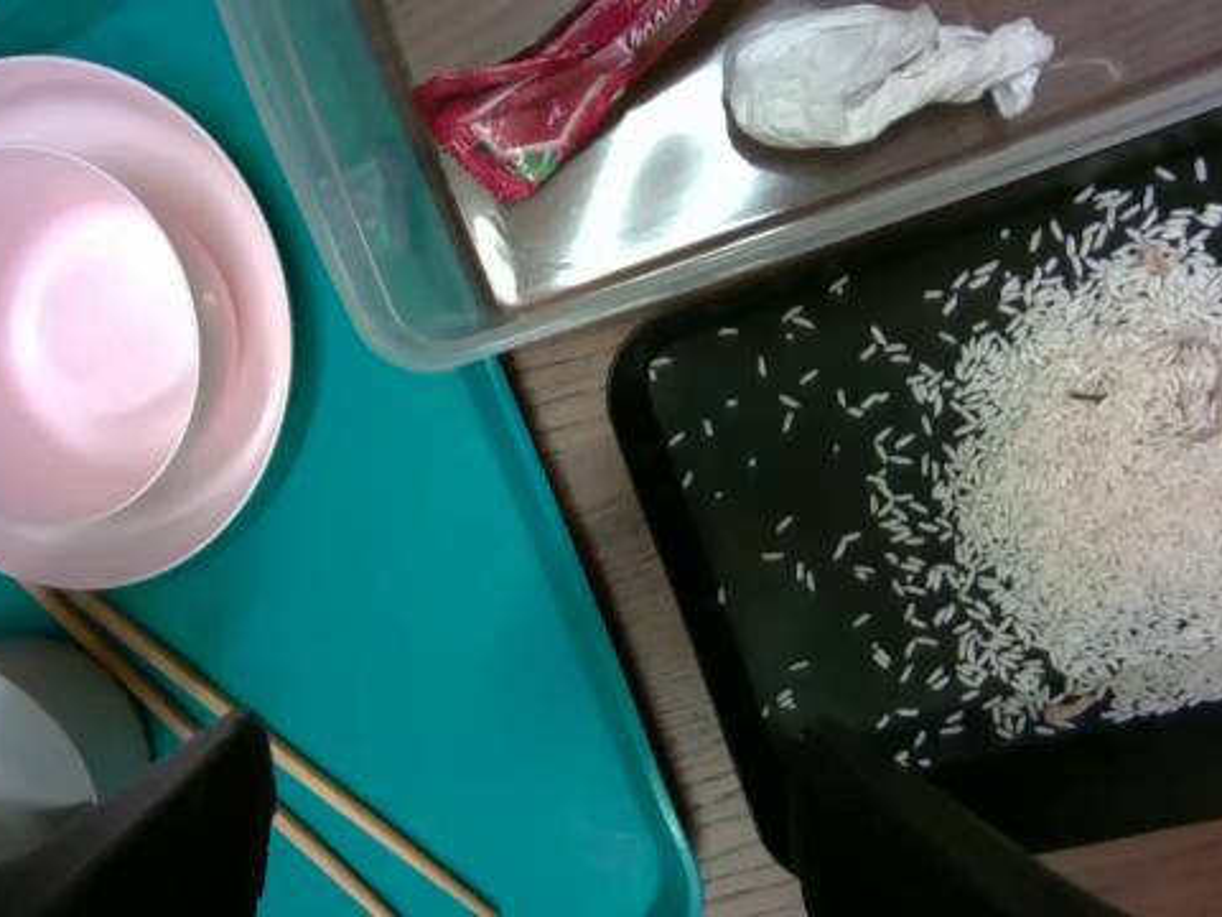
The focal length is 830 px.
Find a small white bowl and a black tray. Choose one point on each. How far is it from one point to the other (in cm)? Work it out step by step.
Small white bowl: pixel (34, 340), depth: about 30.8 cm
Black tray: pixel (1103, 780), depth: about 25.6 cm
Gap in the image plane: about 39.4 cm
Depth gap = 30.8 - 25.6 = 5.2 cm
Straight-line distance = sqrt(gap in the image plane^2 + depth gap^2) = sqrt(39.4^2 + 5.2^2) = 39.7 cm
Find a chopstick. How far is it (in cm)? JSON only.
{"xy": [57, 607], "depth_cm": 32.6}
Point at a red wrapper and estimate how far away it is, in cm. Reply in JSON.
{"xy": [515, 113], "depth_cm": 25.7}
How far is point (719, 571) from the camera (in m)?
0.281
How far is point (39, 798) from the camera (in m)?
0.348
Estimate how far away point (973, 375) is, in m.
0.256
